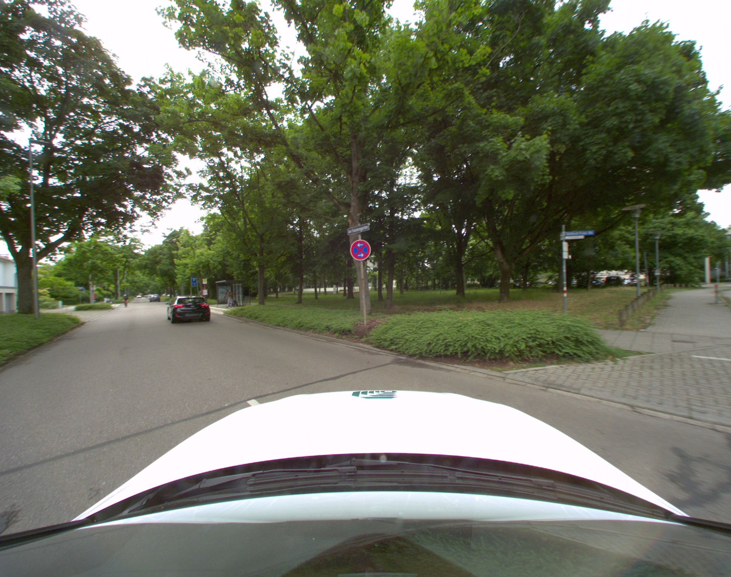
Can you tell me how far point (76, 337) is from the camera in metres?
11.2

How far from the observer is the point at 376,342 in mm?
7143

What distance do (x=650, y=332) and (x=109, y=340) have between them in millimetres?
17198

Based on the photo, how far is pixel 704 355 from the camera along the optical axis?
5098 millimetres

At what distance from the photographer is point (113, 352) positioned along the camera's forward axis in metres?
7.68

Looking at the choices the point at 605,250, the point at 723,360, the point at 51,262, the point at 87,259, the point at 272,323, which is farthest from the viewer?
the point at 87,259

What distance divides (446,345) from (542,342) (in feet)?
5.86

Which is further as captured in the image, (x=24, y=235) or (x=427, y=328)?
(x=24, y=235)

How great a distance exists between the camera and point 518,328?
18.1 ft

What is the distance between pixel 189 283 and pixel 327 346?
44239 millimetres

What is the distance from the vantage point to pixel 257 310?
51.4 ft

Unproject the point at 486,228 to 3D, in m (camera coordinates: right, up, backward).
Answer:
(5.40, 2.67, -12.74)

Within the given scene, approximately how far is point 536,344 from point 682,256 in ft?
111

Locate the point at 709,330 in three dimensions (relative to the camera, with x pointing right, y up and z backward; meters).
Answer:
(8.64, -1.10, -6.98)

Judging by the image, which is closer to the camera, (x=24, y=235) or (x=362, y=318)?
(x=362, y=318)

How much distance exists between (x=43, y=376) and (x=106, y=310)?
35.2m

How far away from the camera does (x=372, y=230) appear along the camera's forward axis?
1458 centimetres

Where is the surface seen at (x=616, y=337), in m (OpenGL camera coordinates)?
(6.15, -1.24, -6.83)

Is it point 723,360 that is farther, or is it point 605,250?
point 605,250

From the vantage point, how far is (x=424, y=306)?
51.1 feet

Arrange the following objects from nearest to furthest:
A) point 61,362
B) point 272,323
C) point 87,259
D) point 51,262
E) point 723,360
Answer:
point 723,360 < point 61,362 < point 272,323 < point 51,262 < point 87,259

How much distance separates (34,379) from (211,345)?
3324mm

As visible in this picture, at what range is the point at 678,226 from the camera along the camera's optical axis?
26.1 m
